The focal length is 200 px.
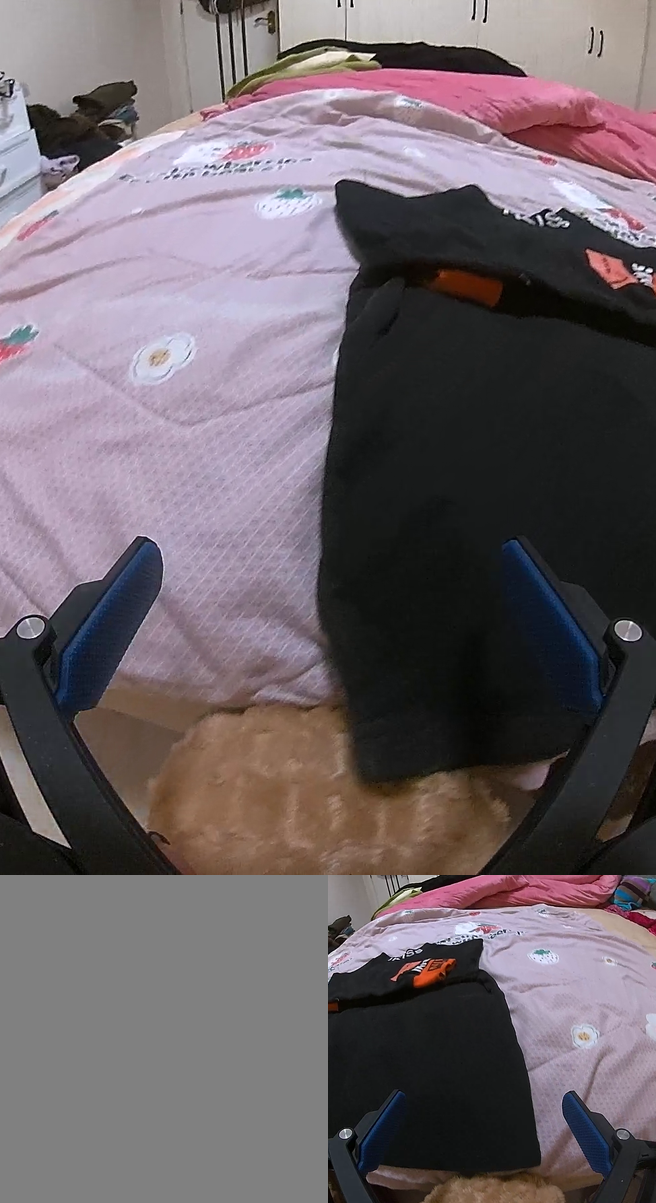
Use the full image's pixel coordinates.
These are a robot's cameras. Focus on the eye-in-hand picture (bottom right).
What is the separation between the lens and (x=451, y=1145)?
0.433 feet

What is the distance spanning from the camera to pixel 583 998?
22.2 centimetres

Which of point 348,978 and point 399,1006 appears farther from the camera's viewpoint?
point 348,978

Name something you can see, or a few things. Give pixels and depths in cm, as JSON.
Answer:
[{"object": "pink duvet", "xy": [511, 890], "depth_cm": 83.9}]

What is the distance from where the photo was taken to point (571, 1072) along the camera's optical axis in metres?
0.157

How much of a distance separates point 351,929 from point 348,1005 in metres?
2.421

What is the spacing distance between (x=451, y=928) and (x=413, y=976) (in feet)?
1.226

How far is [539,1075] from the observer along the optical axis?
0.160 meters

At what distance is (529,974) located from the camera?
0.300m

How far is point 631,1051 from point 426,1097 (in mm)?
198

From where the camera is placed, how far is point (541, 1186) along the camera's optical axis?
0.383ft

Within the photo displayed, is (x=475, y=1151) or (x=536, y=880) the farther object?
(x=536, y=880)

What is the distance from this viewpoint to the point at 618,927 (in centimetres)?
59.6

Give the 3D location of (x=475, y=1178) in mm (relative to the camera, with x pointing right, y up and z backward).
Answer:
(-11, -110, -125)

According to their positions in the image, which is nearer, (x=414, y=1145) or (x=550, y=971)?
(x=414, y=1145)

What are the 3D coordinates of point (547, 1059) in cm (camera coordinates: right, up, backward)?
(5.0, -1.9, -16.9)

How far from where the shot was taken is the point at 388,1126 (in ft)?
0.270

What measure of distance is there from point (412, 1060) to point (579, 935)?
0.459 m
